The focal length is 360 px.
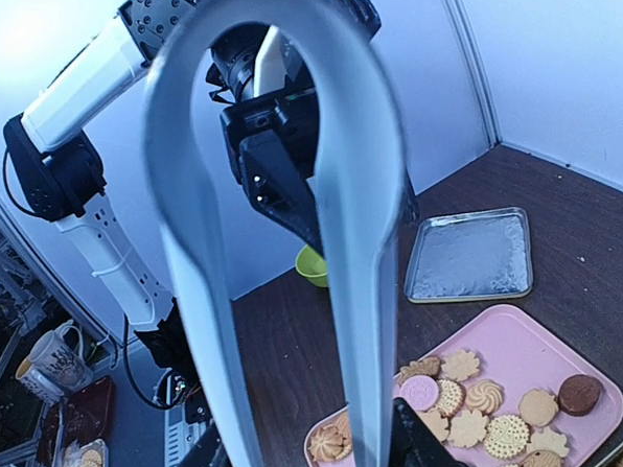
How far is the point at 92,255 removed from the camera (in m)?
0.382

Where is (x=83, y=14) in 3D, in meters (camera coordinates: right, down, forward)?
(-0.393, -0.373, 0.438)

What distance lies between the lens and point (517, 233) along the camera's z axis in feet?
1.587

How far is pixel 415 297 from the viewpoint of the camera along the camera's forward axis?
1.603ft

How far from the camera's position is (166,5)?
206 mm

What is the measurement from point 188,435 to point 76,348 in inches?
16.90

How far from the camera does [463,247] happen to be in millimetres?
521

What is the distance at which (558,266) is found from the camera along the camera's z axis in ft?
1.322

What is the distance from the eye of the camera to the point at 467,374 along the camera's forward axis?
34.6 cm

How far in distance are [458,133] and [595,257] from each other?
0.447 metres

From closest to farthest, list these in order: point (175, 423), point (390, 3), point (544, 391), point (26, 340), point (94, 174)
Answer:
point (544, 391) < point (94, 174) < point (175, 423) < point (390, 3) < point (26, 340)

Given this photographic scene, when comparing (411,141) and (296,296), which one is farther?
(411,141)

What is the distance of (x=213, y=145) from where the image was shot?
605 millimetres

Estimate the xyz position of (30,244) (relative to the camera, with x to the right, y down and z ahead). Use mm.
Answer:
(-578, 28, 573)

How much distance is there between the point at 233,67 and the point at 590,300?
0.460 meters

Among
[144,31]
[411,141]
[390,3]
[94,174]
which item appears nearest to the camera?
[144,31]

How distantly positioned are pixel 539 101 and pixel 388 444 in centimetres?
71.5

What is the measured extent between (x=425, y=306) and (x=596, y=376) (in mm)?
251

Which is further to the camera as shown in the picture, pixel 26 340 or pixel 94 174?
pixel 26 340

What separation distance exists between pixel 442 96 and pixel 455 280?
427mm

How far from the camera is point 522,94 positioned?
0.591 meters

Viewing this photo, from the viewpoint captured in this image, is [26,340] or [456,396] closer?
[456,396]

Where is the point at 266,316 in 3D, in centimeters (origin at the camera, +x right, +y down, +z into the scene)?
(-7.9, 14.4, 60.6)
